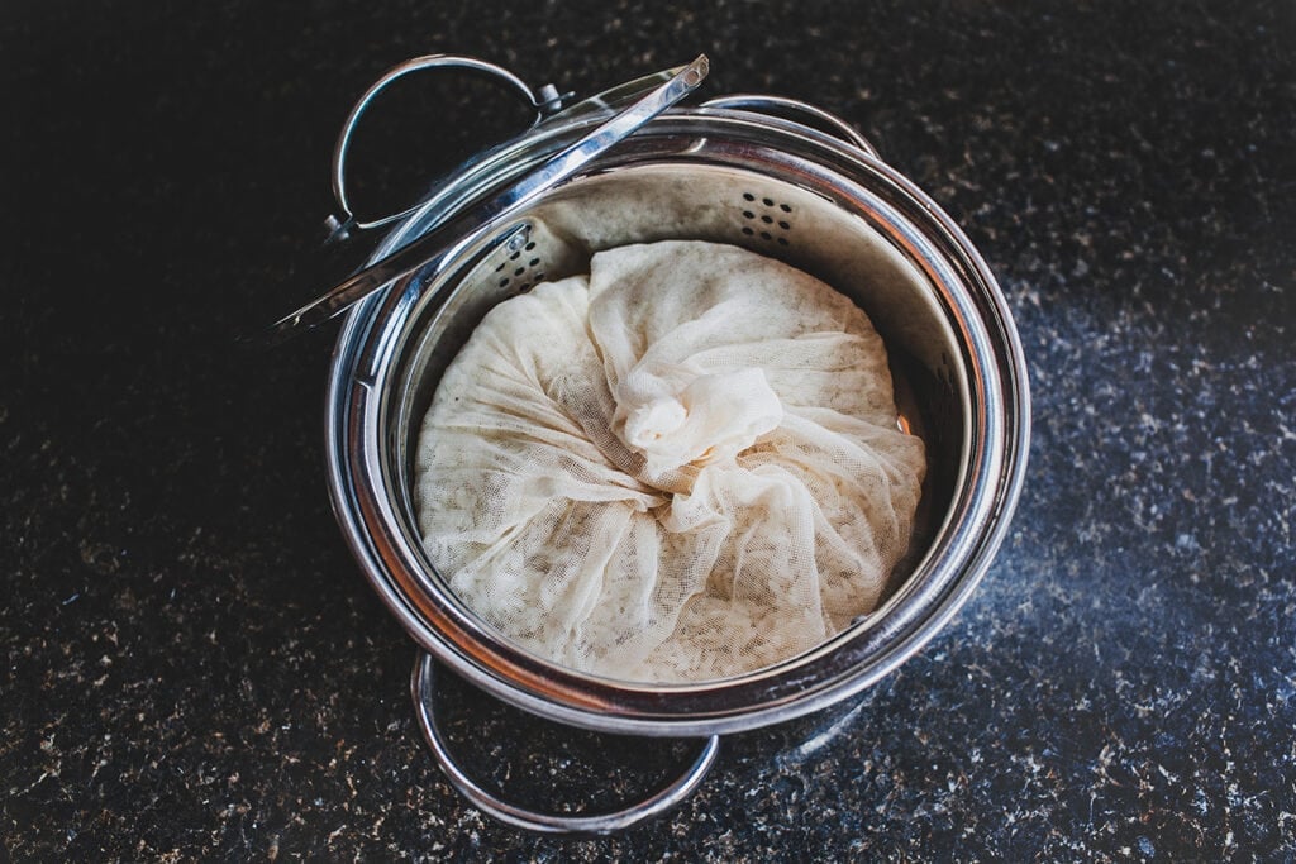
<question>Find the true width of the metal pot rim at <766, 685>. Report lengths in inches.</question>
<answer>9.0 inches</answer>
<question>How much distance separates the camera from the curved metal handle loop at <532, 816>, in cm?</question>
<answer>59.3 centimeters</answer>
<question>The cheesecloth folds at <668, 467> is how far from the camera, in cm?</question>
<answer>61.5 centimeters</answer>
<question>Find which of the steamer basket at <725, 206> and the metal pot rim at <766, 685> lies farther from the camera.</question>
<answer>the steamer basket</answer>
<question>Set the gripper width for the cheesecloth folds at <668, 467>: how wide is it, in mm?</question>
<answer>183 millimeters</answer>
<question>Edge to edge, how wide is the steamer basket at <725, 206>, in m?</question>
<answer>0.241 meters</answer>
